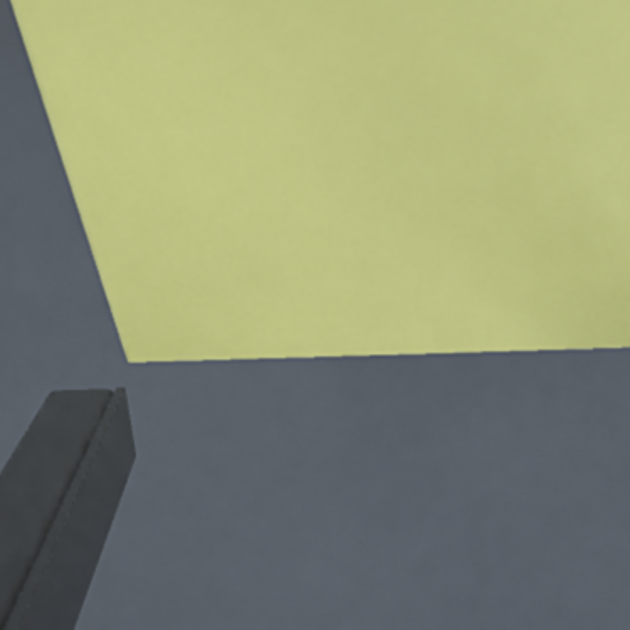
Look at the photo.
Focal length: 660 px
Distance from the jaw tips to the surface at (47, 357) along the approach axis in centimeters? I'd say 6.6 cm.
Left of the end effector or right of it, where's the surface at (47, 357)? The surface at (47, 357)? left.
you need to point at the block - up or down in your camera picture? Needs to go up.
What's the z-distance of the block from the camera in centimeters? Approximately 7.1 cm.
